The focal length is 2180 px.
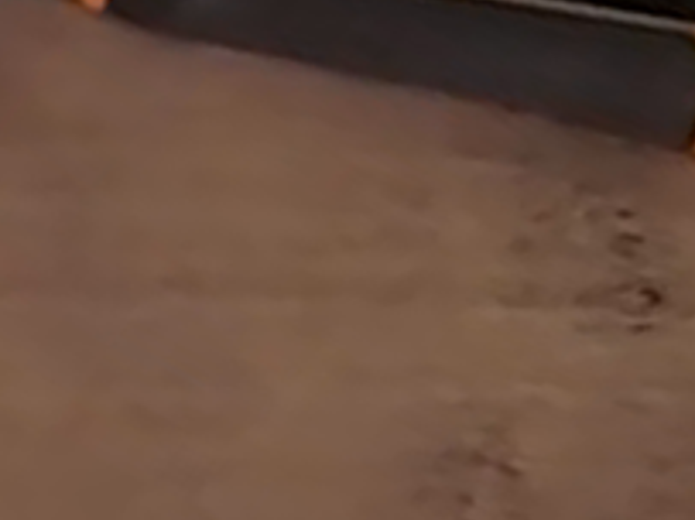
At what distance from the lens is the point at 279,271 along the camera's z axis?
33.9 centimetres

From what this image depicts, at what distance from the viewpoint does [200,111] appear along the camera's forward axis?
357 mm

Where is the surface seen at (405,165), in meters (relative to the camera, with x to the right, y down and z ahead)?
(0.009, -0.015, 0.355)

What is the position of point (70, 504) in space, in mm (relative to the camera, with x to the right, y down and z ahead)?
(-39, 35, 309)

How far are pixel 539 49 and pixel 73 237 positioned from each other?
0.085 m

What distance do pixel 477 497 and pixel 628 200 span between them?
0.213 ft

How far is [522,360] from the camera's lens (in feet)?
1.114

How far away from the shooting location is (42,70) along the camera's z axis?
1.176 ft

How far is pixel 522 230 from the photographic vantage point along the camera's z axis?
354 millimetres

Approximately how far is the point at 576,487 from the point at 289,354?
0.047 m

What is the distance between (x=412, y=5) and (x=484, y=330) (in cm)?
5.7

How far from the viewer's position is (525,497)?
324 millimetres

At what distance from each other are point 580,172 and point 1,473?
0.365ft

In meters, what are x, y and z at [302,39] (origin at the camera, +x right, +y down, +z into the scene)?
(-0.007, -0.037, 0.365)

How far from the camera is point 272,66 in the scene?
36.4 centimetres

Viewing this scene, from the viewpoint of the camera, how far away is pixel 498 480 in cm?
32.6

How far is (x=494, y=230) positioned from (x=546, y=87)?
1.14 inches

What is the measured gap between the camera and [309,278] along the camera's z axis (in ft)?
1.112
